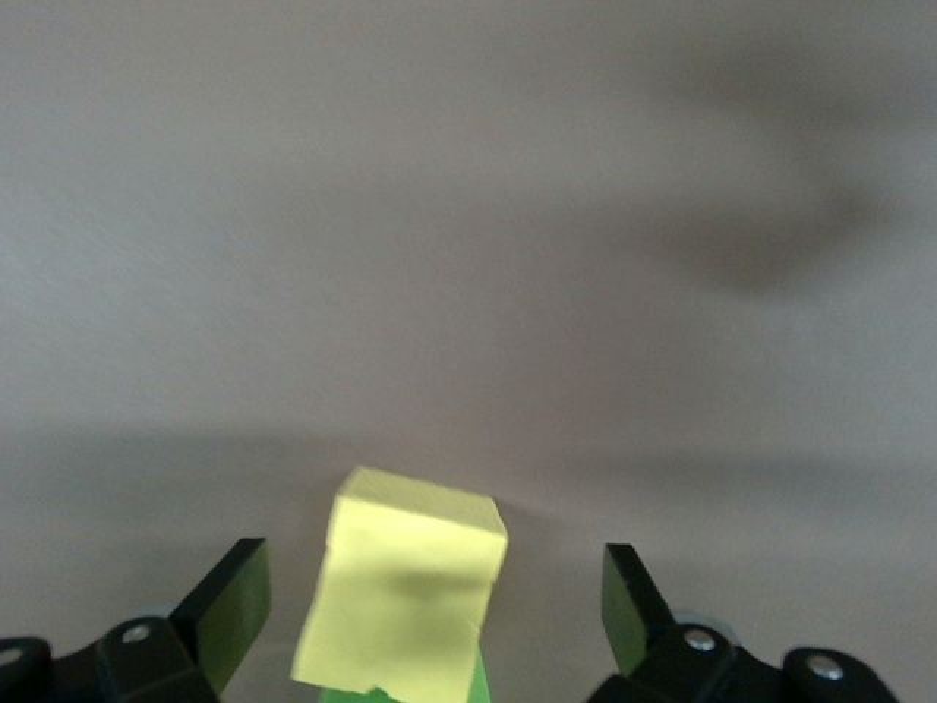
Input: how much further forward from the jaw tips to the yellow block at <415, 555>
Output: The gripper's remaining advance to be level with the yellow block at <415, 555> is 2.4 cm.
